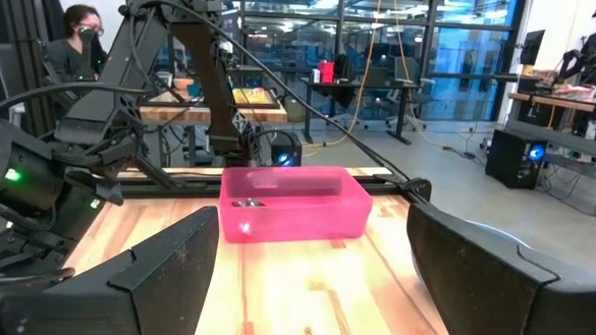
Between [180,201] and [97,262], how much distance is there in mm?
221

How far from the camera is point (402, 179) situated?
30.83 inches

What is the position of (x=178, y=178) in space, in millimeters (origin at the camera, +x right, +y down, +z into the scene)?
(-261, 24, 718)

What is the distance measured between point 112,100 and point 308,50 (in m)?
4.250

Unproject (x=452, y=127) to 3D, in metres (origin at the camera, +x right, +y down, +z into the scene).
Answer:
(2.295, -0.590, 4.951)

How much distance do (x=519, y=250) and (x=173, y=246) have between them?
0.260 feet

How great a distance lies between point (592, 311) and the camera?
0.182 feet

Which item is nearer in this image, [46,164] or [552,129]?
[46,164]

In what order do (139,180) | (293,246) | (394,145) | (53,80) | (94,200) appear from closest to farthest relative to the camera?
1. (94,200)
2. (293,246)
3. (53,80)
4. (139,180)
5. (394,145)

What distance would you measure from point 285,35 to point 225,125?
13.024ft

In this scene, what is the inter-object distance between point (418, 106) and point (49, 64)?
4.856 meters

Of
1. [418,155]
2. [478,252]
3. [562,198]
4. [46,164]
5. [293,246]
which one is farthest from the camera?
[418,155]

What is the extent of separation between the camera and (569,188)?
2.998 meters

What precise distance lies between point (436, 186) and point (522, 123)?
1.239 m

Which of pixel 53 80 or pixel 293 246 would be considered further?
pixel 53 80

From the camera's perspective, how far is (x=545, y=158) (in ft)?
10.251

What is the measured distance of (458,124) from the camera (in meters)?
4.985

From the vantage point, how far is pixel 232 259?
19.44 inches

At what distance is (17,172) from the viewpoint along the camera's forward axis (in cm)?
25.5

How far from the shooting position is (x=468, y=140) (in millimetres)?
4546

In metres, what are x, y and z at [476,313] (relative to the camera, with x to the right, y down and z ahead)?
(0.044, 0.036, 0.083)

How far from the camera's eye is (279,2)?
412.6 centimetres

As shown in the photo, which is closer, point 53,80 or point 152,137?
point 53,80
